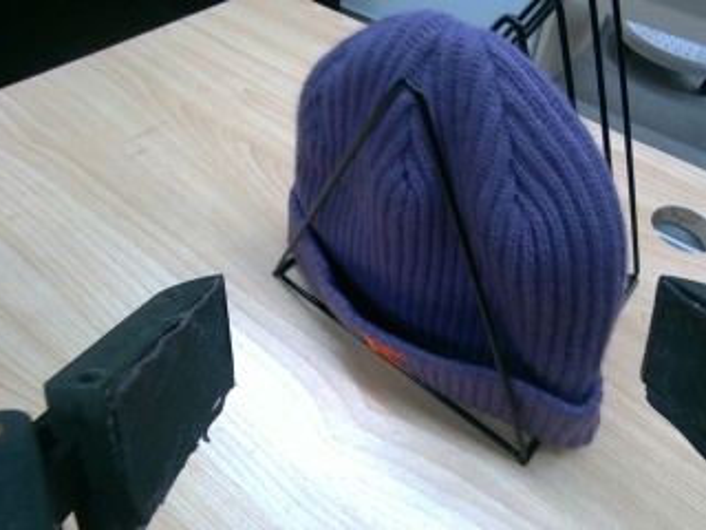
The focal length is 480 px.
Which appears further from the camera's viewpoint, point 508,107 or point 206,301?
point 508,107

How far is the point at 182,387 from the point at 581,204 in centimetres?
13.9

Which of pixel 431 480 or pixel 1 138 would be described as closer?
pixel 431 480

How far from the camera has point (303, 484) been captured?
244 millimetres

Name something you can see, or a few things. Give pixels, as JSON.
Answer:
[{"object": "rack", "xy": [457, 232]}]

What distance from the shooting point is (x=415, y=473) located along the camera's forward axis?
0.24 metres

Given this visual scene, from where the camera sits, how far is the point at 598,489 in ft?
0.77

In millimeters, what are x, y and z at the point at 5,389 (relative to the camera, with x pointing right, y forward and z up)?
(-190, 281, -69)

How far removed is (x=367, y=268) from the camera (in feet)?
0.81

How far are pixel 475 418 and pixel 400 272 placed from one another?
0.329 ft

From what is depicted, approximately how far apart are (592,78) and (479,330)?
164.1cm

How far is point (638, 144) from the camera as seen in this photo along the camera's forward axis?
40.9cm

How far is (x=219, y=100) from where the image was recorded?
0.46 m

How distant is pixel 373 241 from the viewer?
22.4 cm

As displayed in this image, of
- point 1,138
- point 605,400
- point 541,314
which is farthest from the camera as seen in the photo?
point 1,138

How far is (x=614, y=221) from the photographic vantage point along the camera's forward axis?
6.31 inches

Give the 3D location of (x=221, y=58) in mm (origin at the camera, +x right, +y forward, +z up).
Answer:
(-133, 501, 211)

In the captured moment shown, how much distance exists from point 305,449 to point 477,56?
0.670ft
